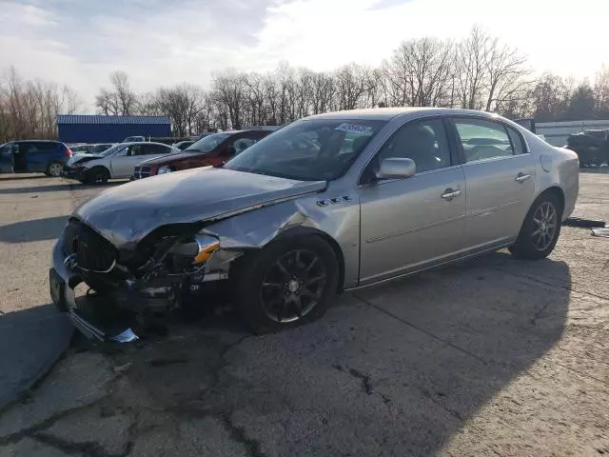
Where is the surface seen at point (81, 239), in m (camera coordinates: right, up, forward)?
(-1.54, -0.08, 3.35)

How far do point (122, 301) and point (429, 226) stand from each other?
247 centimetres

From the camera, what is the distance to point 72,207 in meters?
11.0

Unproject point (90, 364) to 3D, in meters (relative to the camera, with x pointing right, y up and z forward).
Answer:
(-1.35, -0.86, 3.07)

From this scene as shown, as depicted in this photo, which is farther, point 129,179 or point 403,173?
point 129,179

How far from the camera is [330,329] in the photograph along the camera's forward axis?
3541 millimetres

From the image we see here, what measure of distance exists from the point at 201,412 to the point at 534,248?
13.3 ft

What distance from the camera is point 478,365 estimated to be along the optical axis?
3.02m

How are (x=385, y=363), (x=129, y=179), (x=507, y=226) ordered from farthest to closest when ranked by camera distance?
(x=129, y=179) > (x=507, y=226) > (x=385, y=363)

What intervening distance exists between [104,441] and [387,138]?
290 centimetres

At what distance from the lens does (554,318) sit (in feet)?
12.2

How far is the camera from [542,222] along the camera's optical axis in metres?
5.18

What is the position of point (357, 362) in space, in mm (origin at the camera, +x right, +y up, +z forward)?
(334, -846, 3064)

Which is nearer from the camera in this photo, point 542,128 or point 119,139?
point 542,128

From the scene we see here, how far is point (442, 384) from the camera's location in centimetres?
280

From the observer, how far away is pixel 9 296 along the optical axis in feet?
14.3

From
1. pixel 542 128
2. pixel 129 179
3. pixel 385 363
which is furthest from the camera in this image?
pixel 542 128

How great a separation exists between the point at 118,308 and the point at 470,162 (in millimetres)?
3211

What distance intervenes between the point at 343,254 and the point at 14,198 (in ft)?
42.6

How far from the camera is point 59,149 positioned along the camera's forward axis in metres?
21.6

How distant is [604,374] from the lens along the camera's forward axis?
9.52 feet

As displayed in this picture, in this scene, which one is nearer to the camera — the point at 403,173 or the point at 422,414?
the point at 422,414

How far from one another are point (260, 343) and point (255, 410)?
78 centimetres
